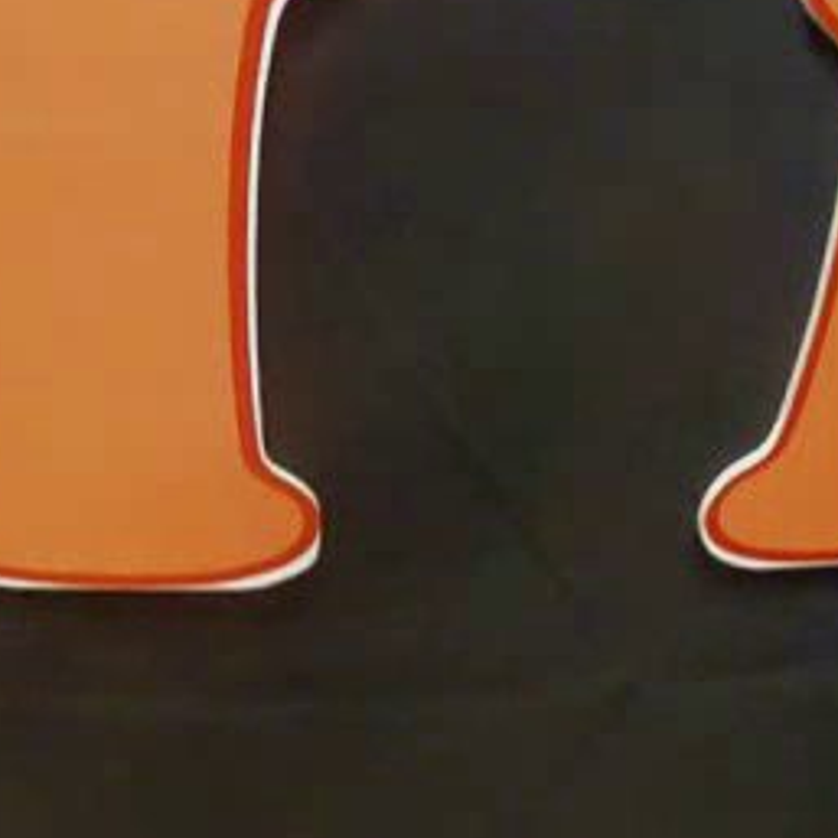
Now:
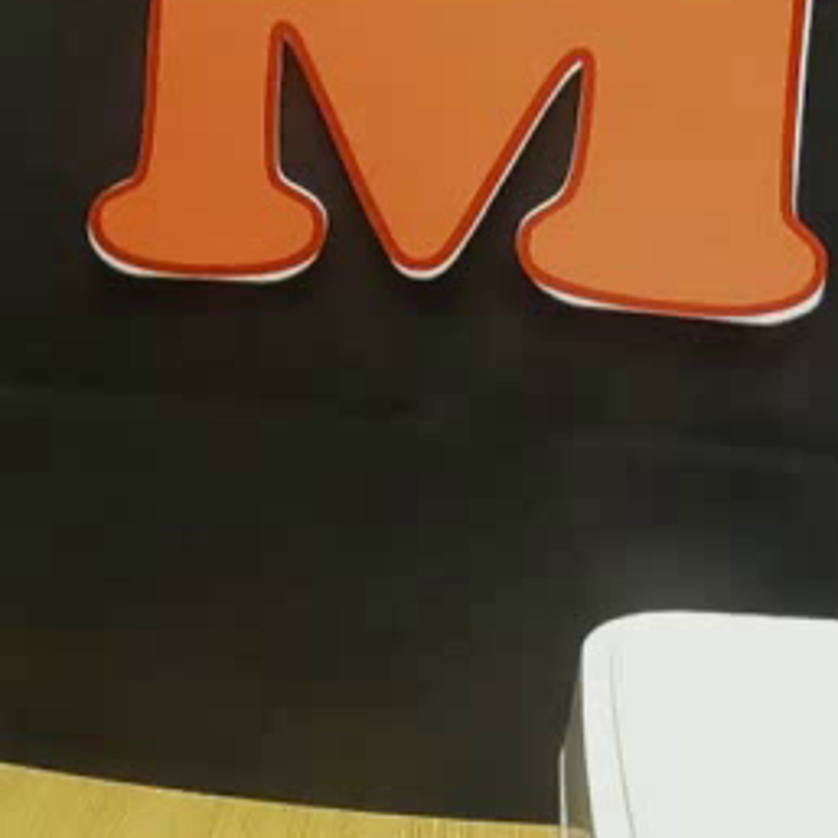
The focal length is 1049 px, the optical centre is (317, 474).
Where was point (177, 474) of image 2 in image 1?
out of view
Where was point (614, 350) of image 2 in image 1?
[85, 621]
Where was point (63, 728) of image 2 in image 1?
out of view
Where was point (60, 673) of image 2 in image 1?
out of view
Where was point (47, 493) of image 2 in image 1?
out of view
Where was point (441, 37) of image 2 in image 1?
out of view
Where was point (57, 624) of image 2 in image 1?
out of view
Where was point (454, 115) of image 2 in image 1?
out of view
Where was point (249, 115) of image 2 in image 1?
out of view
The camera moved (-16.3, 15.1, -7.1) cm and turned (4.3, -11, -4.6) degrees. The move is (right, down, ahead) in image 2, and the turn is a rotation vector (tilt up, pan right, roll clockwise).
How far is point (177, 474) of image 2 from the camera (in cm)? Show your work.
Same point in image 1: out of view, so can't triangulate
Depth by eye ~ 52.6 cm
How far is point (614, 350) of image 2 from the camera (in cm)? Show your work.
Same point in image 1: (85, 621)
Lens distortion: too large to triangulate
Depth by eye ~ 46.4 cm
